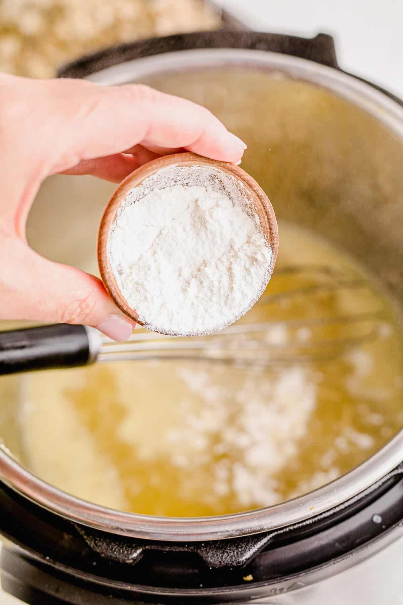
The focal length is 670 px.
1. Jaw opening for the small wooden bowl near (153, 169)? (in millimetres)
59 mm
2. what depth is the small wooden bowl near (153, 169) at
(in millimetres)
232 mm
